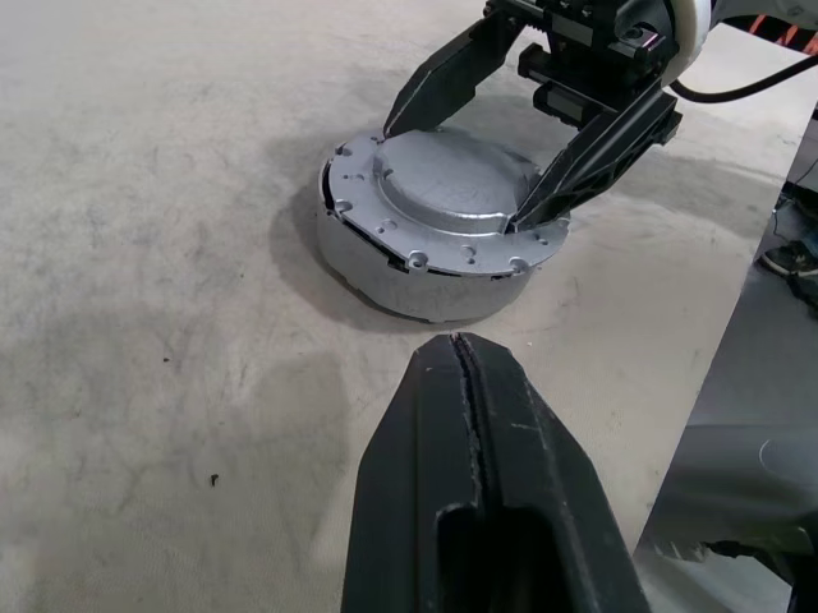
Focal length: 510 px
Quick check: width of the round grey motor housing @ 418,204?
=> Around 9.4 cm
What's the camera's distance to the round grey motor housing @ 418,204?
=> Around 18.0 cm
